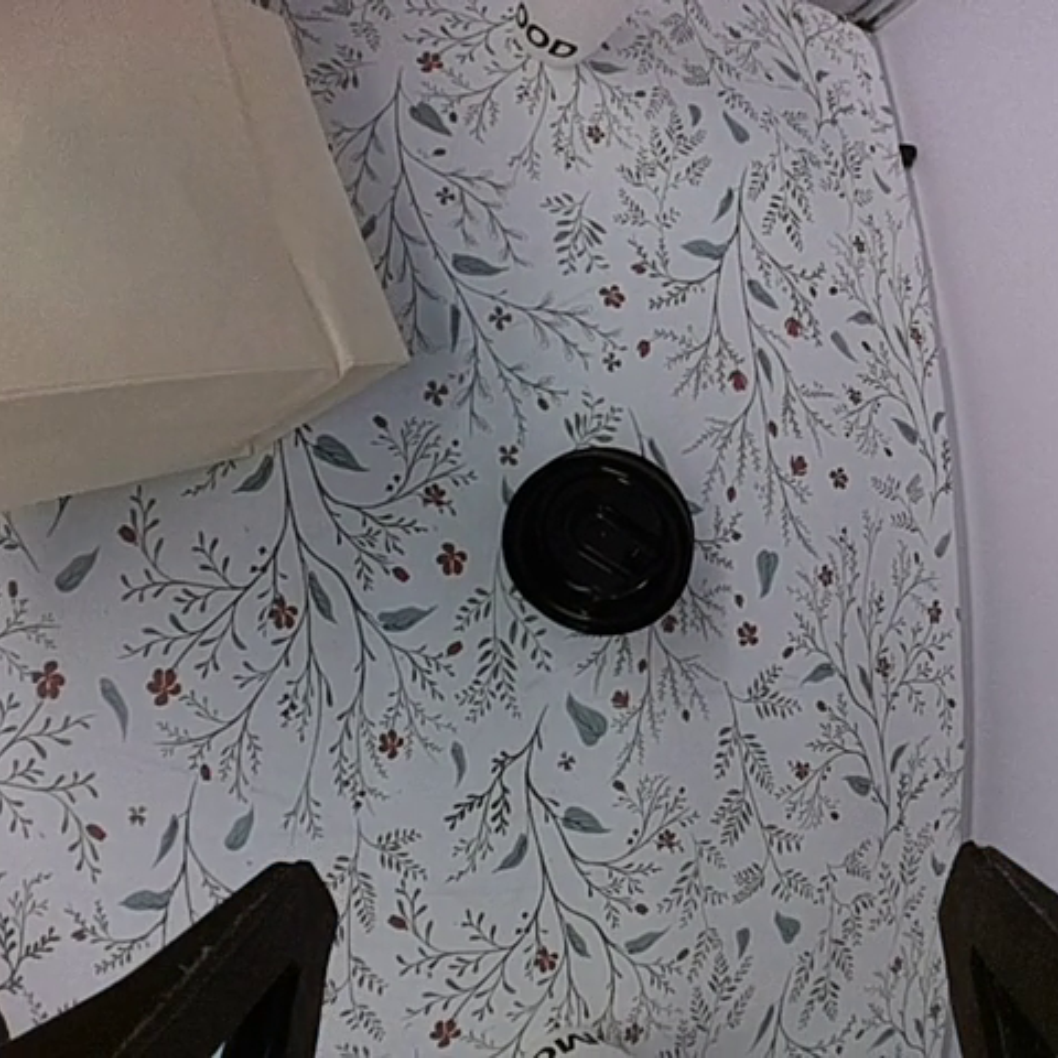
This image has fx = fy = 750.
[request] Can I get the width of the black lid?
Options: 2.1 inches | 3.5 inches | 1.2 inches | 0.7 inches
[reply] 3.5 inches
[request] What distance is there between the cream paper bag seen at (146, 287) and the black lid seen at (598, 530)?
Options: 2.0 inches | 1.0 inches | 8.9 inches | 4.3 inches
[reply] 8.9 inches
[request] Identify the one closer to the camera: the cream paper bag or the black lid.
Options: the cream paper bag | the black lid
[reply] the cream paper bag
